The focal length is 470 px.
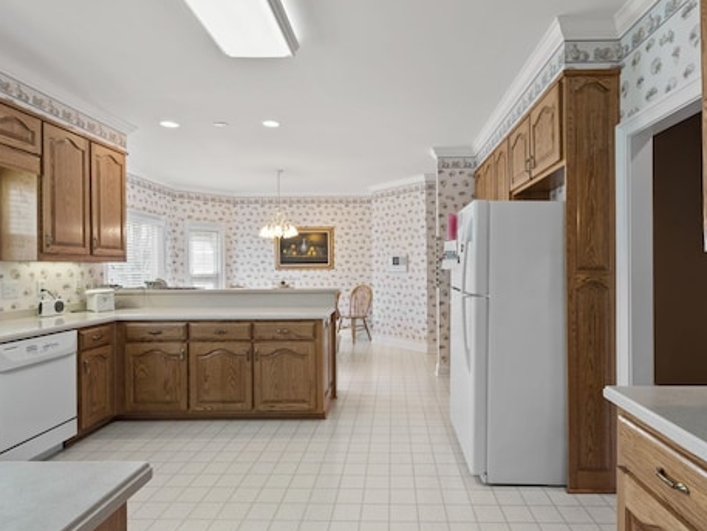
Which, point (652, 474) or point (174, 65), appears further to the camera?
point (174, 65)

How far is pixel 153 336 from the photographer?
3.87m

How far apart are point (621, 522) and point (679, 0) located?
2077 mm

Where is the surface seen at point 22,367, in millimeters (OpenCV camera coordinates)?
(-1911, 592, 2892)

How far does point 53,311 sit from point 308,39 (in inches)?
116

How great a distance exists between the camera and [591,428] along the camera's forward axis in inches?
98.1

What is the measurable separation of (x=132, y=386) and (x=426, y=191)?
4260 millimetres

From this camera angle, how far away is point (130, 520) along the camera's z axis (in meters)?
2.42

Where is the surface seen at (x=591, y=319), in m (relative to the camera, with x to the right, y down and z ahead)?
(1.31, 0.30, 2.49)

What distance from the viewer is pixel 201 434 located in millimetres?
3628

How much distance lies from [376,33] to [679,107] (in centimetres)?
156

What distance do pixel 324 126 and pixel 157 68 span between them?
1.59 metres

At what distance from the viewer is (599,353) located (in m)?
2.48

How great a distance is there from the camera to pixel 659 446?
1172mm

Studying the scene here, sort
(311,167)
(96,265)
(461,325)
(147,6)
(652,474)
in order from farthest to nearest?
(311,167), (96,265), (461,325), (147,6), (652,474)

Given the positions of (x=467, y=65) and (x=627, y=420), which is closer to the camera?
(x=627, y=420)

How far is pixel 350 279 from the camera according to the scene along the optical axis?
8269 mm

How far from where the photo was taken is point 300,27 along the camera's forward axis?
8.38 feet

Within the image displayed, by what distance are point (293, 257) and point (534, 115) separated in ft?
19.3

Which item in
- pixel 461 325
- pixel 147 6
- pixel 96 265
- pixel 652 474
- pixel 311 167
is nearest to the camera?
pixel 652 474

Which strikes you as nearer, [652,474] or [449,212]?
[652,474]

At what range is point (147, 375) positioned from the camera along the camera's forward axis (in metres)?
3.89

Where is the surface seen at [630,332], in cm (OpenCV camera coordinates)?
(142, 34, 231)
